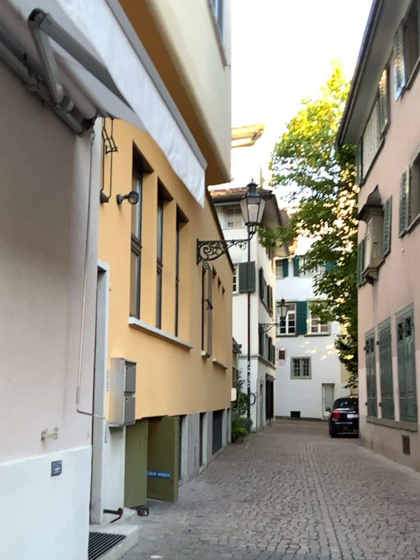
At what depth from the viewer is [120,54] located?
2314 millimetres

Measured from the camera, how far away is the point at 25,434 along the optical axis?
3.25 metres

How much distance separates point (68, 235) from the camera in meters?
3.89

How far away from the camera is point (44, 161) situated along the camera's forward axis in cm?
362

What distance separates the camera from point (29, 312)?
10.9 ft

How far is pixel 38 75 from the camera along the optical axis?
11.0ft

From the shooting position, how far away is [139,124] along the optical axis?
101 inches

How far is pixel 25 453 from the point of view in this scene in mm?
3227
